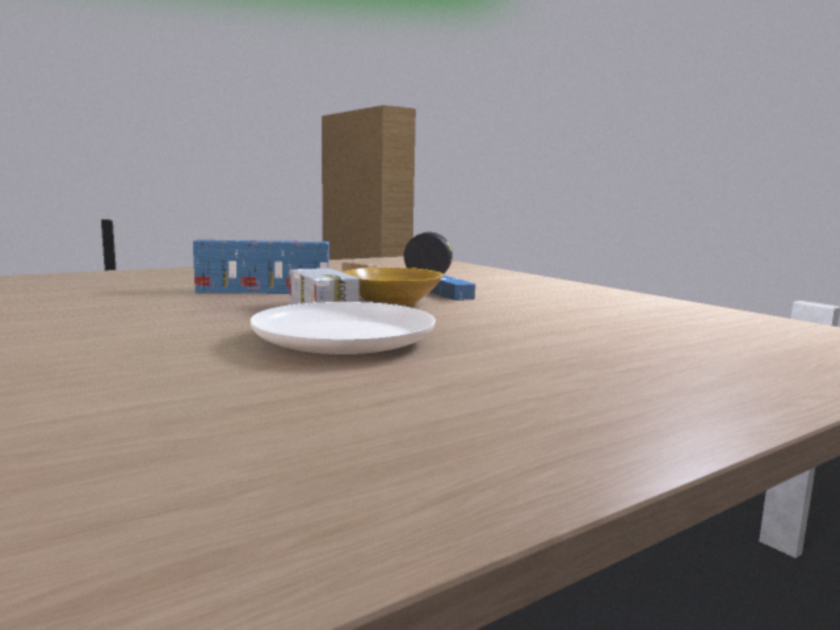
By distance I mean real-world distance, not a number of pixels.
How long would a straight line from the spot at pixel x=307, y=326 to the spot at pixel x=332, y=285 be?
90 mm.
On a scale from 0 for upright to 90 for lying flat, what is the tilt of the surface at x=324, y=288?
0°.
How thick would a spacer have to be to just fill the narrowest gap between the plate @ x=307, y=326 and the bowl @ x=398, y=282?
69 mm.
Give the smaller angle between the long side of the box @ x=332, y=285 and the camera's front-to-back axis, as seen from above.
29°.
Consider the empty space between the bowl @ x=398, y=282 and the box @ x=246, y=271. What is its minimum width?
48 mm.
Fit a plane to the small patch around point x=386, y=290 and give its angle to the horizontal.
49°.
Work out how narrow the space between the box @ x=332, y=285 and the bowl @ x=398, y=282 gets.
6 mm.
